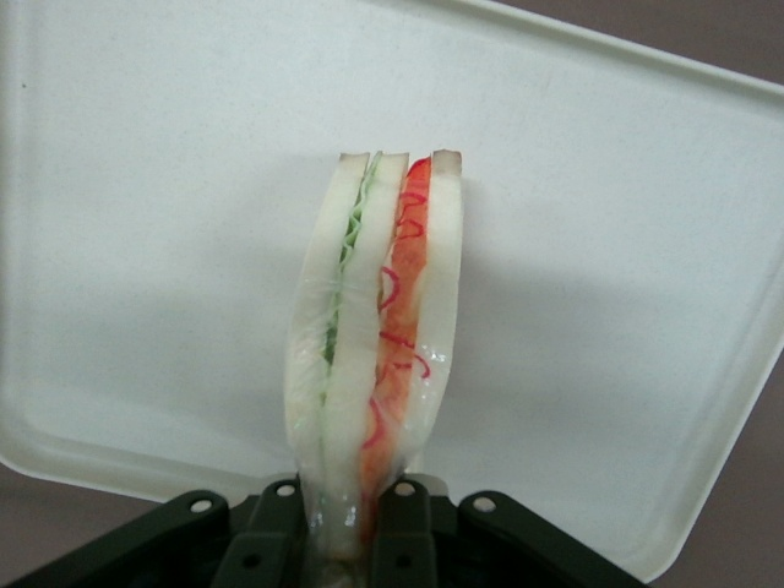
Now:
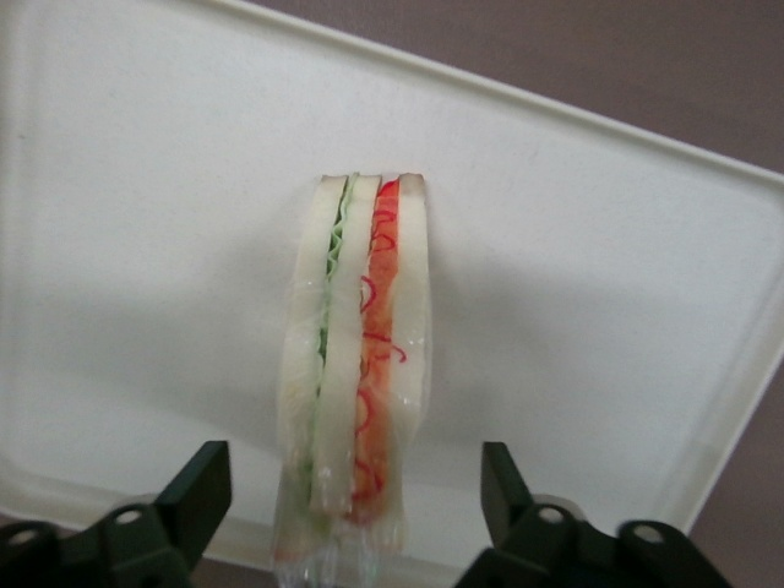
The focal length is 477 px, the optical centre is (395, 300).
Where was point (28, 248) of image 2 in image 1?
[38, 200]
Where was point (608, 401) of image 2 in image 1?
[627, 342]
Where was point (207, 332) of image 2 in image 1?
[218, 282]
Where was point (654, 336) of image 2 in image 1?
[673, 272]
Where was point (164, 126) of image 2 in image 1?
[168, 70]
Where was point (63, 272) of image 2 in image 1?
[73, 225]
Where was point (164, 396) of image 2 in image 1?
[177, 349]
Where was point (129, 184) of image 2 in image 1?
[135, 131]
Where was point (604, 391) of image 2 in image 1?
[623, 332]
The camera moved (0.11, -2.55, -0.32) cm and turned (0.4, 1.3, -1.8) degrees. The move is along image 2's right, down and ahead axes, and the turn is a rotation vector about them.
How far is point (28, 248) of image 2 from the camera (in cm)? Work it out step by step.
Same point in image 1: (38, 200)
Lens distortion: small
Without the rotation = (38, 200) rotated by (-0.4, -1.3, 1.8) degrees = (25, 190)
Parallax in y = 190 − 248 = -58 px
Pixels from centre = 190 − 300 = -110 px
Depth = (focal length × move down − pixels from centre × move ahead) ÷ parallax = (477 × (-2.55) − (-110) × (-0.32)) ÷ (-58) = (-1216.35 − 35.2) ÷ (-58) = -1251.55 ÷ (-58) = 21.6 cm
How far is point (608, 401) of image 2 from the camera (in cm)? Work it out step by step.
Same point in image 1: (627, 342)
Lens distortion: small
Without the rotation = (627, 342) rotated by (-0.4, -1.3, 1.8) degrees = (612, 352)
Parallax in y = 352 − 401 = -49 px
Pixels from centre = 352 − 300 = 52 px
Depth = (focal length × move down − pixels from centre × move ahead) ÷ parallax = (477 × (-2.55) − 52 × (-0.32)) ÷ (-49) = (-1216.35 − (-16.64)) ÷ (-49) = -1199.71 ÷ (-49) = 24.5 cm
